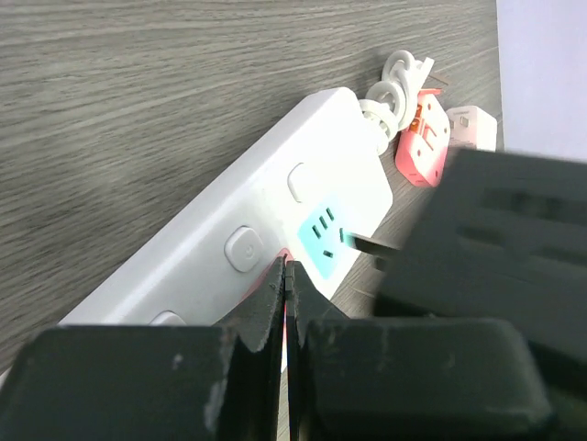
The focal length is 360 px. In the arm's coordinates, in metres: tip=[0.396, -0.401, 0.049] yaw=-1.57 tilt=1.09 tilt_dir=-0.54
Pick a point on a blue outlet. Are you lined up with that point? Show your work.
Blue outlet: at (321, 236)
Spot straight below the gripper: (236, 259)
Gap right in the image: about 0.028 m
Gap up in the image: about 0.011 m
Image right, in the arm's axes = (cos(yaw), sin(yaw)) = (cos(-1.57), sin(-1.57)) = (0.001, -1.000)
Image up, in the arm's axes = (-sin(yaw), cos(yaw)) = (1.000, 0.001)
Move = gap right * image right + gap up * image up = 0.028 * (0.001, -1.000) + 0.011 * (1.000, 0.001) = (0.011, -0.028) m
Target = tip + move = (0.396, -0.401) + (0.011, -0.028) = (0.407, -0.429) m
Distance to move = sqrt(0.011^2 + (-0.028)^2) = 0.030 m
Lined up (within 0.02 m)? 0.030 >= 0.02, so no
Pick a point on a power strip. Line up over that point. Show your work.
Power strip: at (310, 181)
Spot straight below the gripper: (236, 259)
Gap right in the image: about 0.019 m
Gap up in the image: about 0.037 m
Image right, in the arm's axes = (cos(yaw), sin(yaw)) = (cos(-1.57), sin(-1.57)) = (0.001, -1.000)
Image up, in the arm's axes = (-sin(yaw), cos(yaw)) = (1.000, 0.001)
Move = gap right * image right + gap up * image up = 0.019 * (0.001, -1.000) + 0.037 * (1.000, 0.001) = (0.037, -0.019) m
Target = tip + move = (0.396, -0.401) + (0.037, -0.019) = (0.433, -0.420) m
Distance to move = sqrt(0.037^2 + (-0.019)^2) = 0.042 m
Lined up before the move (within 0.02 m)? 0.042 >= 0.02, so no
